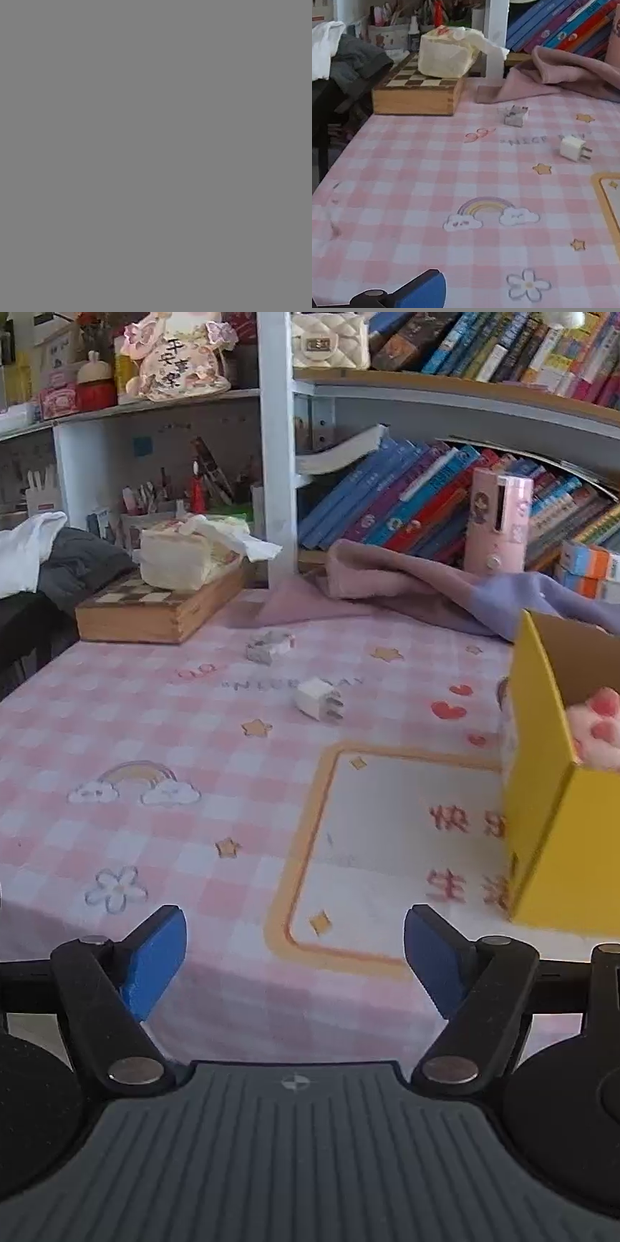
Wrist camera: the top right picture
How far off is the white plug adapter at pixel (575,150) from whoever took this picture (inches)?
Around 18 in.
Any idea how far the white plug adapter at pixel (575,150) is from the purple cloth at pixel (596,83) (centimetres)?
My estimate is 28 cm.
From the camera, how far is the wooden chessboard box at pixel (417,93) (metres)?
I'd say 0.58 m.
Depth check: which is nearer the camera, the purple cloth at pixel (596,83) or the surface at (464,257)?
The surface at (464,257) is in front.
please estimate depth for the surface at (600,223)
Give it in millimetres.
It's about 356 mm away.
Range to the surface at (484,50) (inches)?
About 23 in from the camera.
